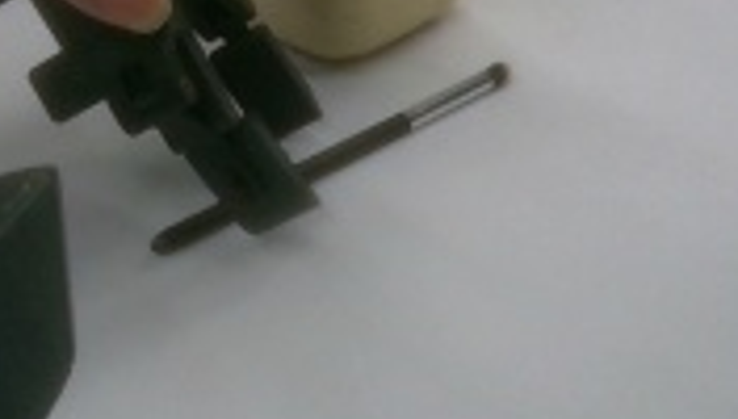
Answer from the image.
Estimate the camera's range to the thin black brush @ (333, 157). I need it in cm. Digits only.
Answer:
31.9
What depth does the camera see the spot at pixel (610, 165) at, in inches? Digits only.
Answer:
12.2
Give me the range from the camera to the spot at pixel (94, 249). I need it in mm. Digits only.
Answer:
293
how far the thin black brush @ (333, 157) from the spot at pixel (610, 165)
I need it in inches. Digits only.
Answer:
3.7
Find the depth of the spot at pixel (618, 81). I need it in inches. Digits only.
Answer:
13.7
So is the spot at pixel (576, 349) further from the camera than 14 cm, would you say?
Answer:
Yes.
